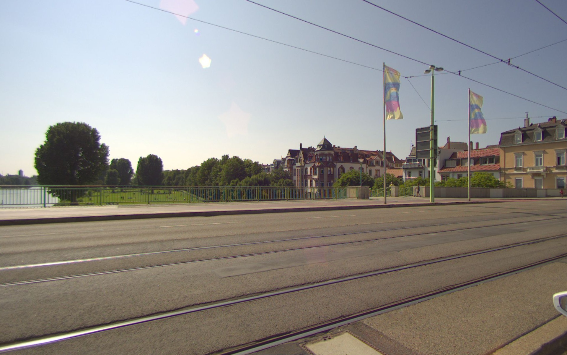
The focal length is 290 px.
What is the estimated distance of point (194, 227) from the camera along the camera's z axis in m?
9.20

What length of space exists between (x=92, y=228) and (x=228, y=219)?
444 cm

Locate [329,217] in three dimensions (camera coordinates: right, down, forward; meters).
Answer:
(1.87, 1.53, 12.34)

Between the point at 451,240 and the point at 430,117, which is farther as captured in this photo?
the point at 430,117

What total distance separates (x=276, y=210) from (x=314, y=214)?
262 centimetres

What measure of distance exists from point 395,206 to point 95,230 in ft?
54.0

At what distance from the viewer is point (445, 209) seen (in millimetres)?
16646

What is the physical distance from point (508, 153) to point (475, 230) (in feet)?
176

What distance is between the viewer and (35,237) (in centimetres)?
744

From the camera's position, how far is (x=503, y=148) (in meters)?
51.2

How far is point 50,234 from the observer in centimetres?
800

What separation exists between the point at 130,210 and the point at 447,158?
2550 inches

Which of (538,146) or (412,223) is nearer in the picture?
(412,223)

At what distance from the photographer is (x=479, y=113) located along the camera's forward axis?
26.5 metres

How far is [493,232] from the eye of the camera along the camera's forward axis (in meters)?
8.15

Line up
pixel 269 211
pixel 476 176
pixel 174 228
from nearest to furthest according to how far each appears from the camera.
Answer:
pixel 174 228 → pixel 269 211 → pixel 476 176

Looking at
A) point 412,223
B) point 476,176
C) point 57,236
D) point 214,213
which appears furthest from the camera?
point 476,176

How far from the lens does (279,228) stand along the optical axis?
8491 millimetres

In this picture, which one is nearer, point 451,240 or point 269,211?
point 451,240

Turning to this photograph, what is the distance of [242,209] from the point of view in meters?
15.1

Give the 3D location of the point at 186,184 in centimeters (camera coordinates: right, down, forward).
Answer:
(-642, 27, 1875)

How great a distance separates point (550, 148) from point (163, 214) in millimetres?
56728

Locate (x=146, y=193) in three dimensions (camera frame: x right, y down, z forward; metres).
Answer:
(-8.40, 0.79, 17.51)
